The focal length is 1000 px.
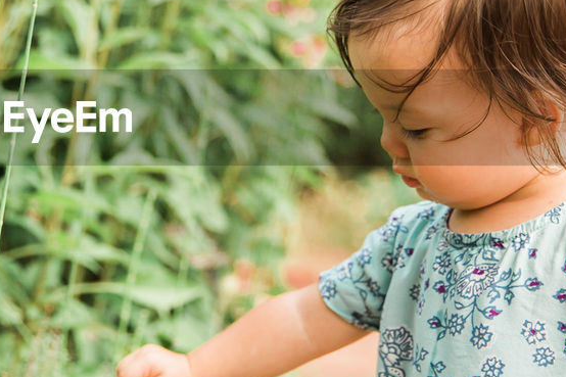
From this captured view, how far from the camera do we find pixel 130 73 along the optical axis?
2.30 metres

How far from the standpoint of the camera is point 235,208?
2754 millimetres

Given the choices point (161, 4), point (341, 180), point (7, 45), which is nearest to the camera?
point (7, 45)

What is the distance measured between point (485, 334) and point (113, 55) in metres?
1.41

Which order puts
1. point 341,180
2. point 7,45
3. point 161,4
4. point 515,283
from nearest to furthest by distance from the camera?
point 515,283, point 7,45, point 161,4, point 341,180

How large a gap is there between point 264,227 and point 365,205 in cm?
369

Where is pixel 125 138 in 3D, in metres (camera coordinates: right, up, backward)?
(-0.36, 0.11, -2.26)

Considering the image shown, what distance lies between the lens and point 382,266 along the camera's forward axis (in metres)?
1.43

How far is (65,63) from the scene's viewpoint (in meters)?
2.01

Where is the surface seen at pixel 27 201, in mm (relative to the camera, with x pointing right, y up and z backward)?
(-547, -30, -2113)

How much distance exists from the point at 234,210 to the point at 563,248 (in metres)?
1.60

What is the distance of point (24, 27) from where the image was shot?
2.14 m

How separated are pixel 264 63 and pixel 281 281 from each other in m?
0.73

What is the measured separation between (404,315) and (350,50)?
0.36 meters

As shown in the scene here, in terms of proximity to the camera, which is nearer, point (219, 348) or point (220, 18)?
point (219, 348)

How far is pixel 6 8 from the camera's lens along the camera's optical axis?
213 centimetres

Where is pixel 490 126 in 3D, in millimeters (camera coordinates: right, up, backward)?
(240, 74, -1201)

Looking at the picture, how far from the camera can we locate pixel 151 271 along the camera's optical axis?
2310 mm

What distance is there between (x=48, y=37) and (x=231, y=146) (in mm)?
625

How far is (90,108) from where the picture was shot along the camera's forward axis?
217cm

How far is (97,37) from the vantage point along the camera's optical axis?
7.32 feet

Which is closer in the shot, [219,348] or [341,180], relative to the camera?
[219,348]
